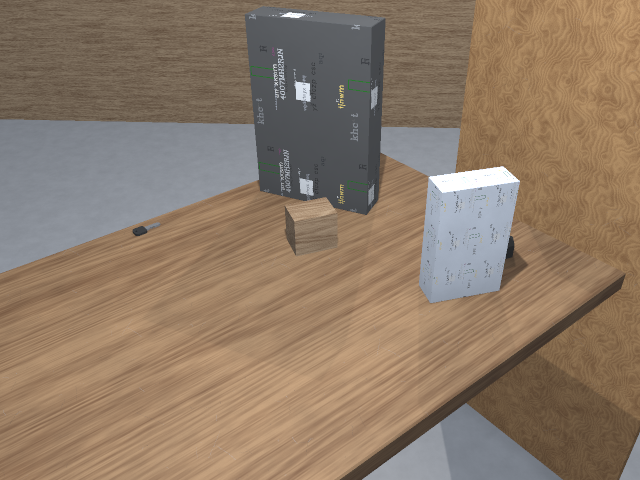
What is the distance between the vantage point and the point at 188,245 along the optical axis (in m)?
0.874

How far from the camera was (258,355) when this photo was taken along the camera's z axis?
2.245ft

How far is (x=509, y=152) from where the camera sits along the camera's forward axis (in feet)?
4.166

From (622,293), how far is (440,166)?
1.835m

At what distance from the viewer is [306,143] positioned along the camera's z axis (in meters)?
0.913

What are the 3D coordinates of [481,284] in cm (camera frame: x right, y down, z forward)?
(20.6, 5.7, 75.8)

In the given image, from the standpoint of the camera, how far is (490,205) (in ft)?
2.266

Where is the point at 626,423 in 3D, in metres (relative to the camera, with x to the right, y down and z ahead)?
(0.661, 0.396, 1.280)

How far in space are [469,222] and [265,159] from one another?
39.2 cm

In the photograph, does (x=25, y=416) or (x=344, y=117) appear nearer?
(x=25, y=416)

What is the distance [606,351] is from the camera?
1.254 metres

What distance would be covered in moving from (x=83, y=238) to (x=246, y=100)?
51.66 inches

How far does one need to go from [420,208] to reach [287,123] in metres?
0.249

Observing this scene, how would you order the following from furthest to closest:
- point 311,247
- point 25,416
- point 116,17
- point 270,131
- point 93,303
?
point 116,17 → point 270,131 → point 311,247 → point 93,303 → point 25,416

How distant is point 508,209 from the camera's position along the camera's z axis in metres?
0.701

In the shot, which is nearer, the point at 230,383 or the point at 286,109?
the point at 230,383

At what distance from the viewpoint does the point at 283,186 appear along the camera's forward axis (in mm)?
977
